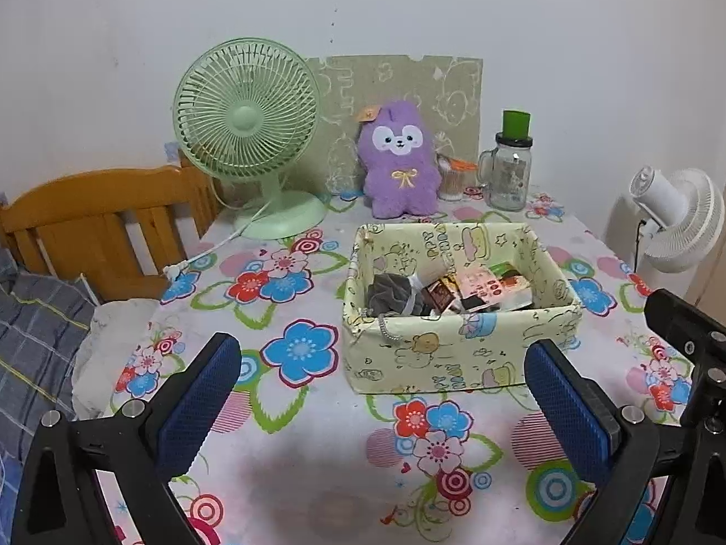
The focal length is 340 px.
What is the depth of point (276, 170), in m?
0.498
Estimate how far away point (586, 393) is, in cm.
7.3
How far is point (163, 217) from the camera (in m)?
0.667
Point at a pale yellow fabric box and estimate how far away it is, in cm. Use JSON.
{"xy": [460, 359], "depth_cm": 25.5}
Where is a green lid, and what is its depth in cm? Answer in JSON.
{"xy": [515, 124], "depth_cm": 55.3}
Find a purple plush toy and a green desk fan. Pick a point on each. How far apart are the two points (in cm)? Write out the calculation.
Purple plush toy: at (402, 170), depth ≈ 58.1 cm
Green desk fan: at (249, 133), depth ≈ 42.6 cm
Gap in the image plane ≈ 21.7 cm
Depth gap = 58.1 - 42.6 = 15.5 cm
Straight-line distance = √(gap in the image plane² + depth gap²) = √(21.7² + 15.5²) = 26.7 cm
